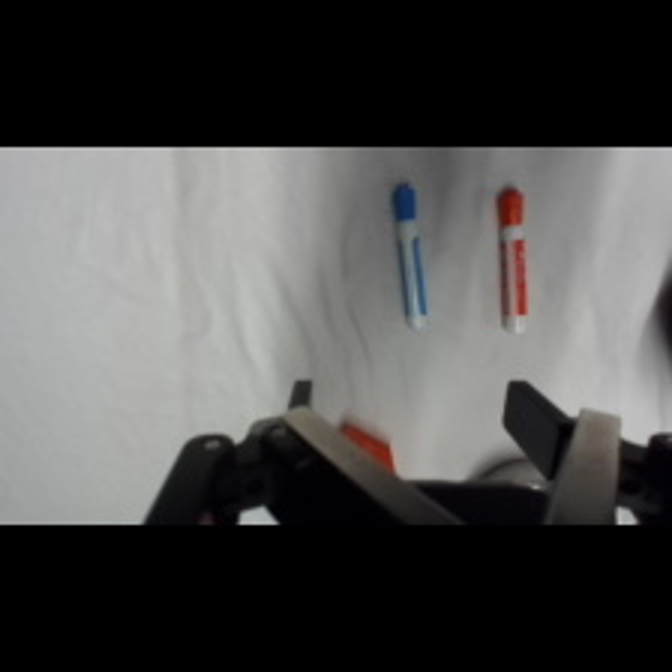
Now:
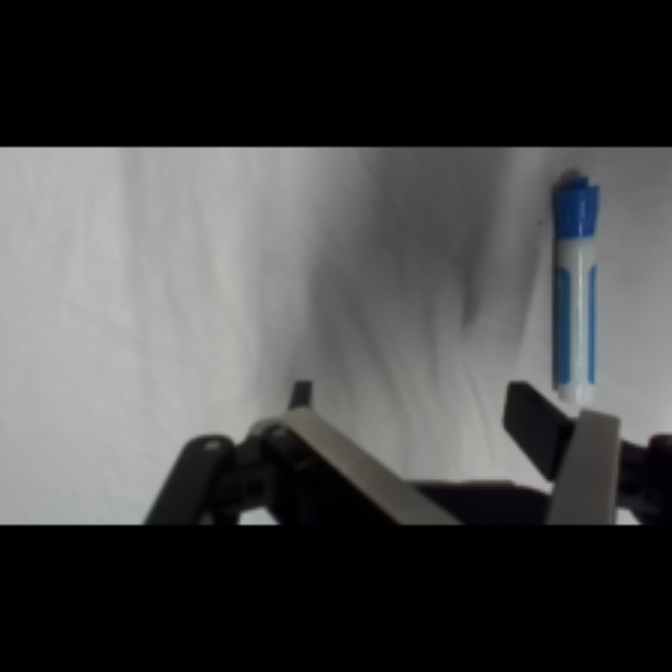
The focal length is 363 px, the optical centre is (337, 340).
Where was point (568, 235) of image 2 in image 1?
[400, 219]
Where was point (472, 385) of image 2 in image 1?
[353, 319]
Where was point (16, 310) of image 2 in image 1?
[42, 268]
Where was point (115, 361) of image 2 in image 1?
[112, 304]
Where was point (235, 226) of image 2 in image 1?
[194, 211]
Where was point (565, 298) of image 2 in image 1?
[403, 259]
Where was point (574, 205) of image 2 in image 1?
[401, 200]
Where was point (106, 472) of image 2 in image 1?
[104, 388]
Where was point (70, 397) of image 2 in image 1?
[79, 331]
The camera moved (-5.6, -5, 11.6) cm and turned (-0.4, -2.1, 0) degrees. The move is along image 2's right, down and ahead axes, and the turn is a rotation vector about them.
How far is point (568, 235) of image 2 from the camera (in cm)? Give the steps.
In image 1: (400, 219)
Lens distortion: small
Corrected for the turn = (400, 219) rotated by (0.4, 2.1, 0) degrees = (414, 215)
Shift in x = 414 - 568 = -154 px
Pixels from centre = 414 - 337 = 77 px
Depth = (focal length · move right - pixels from centre · move ahead) / shift = (363 · (-5.6) - 77 · 11.6) / (-154) = (-2032.8 - 893.2) / (-154) = -2926 / (-154) = 19.0 cm
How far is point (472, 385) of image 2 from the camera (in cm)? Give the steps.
In image 1: (353, 319)
Lens distortion: small
Corrected for the turn = (353, 319) rotated by (0.4, 2.1, 0) degrees = (366, 316)
Shift in x = 366 - 472 = -106 px
Pixels from centre = 366 - 337 = 29 px
Depth = (focal length · move right - pixels from centre · move ahead) / shift = (363 · (-5.6) - 29 · 11.6) / (-106) = (-2032.8 - 336.4) / (-106) = -2369.2 / (-106) = 22.4 cm
